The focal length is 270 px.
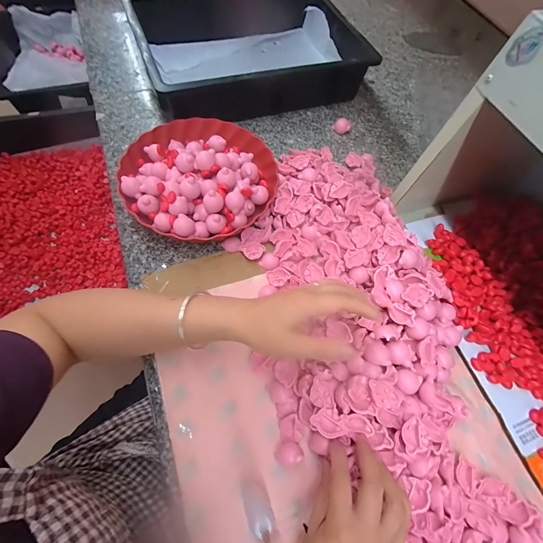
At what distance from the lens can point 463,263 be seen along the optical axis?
1.364 feet

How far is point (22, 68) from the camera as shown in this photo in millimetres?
676

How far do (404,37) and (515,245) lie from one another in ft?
2.272

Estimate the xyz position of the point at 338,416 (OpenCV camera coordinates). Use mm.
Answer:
(74, 160, 297)

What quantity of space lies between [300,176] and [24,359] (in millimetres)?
411

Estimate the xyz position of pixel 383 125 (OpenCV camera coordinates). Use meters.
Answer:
(0.243, -0.317, 0.584)

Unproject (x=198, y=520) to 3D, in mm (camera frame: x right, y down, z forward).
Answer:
(-74, 252, 273)

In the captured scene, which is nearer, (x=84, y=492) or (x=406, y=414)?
(x=84, y=492)

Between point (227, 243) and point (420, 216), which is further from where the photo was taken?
point (420, 216)

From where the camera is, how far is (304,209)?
1.404 ft

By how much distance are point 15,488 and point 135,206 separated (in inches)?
12.21

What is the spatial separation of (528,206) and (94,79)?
0.842 meters

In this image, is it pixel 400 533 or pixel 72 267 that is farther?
pixel 72 267

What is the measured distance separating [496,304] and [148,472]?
0.547m

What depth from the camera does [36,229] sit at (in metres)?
0.624

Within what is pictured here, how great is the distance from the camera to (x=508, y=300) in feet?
1.290

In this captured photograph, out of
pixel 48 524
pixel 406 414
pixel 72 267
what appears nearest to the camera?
pixel 48 524

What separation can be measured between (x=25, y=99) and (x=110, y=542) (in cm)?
96.4

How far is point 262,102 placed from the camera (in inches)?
21.01

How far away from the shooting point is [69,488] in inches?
8.69

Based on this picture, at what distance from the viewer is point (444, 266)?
411 millimetres

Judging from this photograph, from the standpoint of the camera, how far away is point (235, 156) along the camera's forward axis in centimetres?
43.4

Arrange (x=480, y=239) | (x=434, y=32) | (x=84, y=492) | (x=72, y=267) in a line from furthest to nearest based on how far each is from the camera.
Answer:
1. (x=434, y=32)
2. (x=72, y=267)
3. (x=480, y=239)
4. (x=84, y=492)
